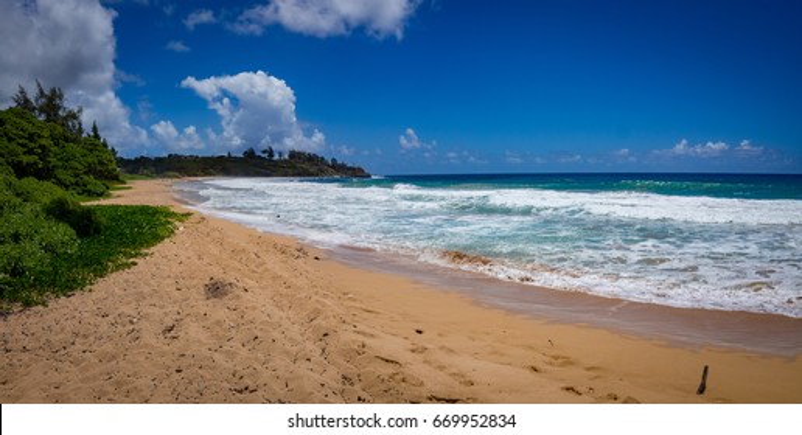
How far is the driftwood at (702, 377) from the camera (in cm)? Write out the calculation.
Opposite edges: (707, 365), (700, 395)
Actual size ≈ 30.8 cm
Size in pixels = √((707 - 700)² + (395 - 365)²) = 31 px
Focal length ≈ 460 px
Distance = focal length · actual size / size in pixels = 460 · 30.8 / 31 = 457.0 cm
